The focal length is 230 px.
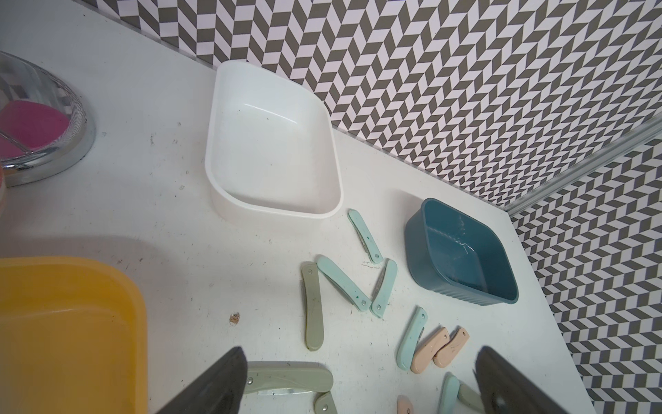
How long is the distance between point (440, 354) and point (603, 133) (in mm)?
712

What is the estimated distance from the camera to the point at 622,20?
409 millimetres

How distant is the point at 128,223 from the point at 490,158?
0.762m

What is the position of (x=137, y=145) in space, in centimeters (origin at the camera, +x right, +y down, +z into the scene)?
(-26.0, -8.7, 28.1)

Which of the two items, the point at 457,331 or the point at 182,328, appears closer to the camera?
the point at 182,328

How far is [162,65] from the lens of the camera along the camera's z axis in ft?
1.158

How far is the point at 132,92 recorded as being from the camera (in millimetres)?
310

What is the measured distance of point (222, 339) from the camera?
235 millimetres

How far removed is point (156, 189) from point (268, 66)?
28.9 cm

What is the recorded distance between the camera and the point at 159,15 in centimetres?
35.5

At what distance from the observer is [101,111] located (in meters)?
0.278

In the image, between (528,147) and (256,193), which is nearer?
(256,193)

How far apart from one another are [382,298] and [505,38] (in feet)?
1.593

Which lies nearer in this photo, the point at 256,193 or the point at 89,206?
the point at 89,206

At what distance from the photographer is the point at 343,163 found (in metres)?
0.464

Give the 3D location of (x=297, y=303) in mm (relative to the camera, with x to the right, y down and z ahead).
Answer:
(-67, 97, 291)

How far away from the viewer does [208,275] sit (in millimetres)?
255

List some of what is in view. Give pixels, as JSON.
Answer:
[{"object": "yellow plastic box", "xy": [71, 323]}]
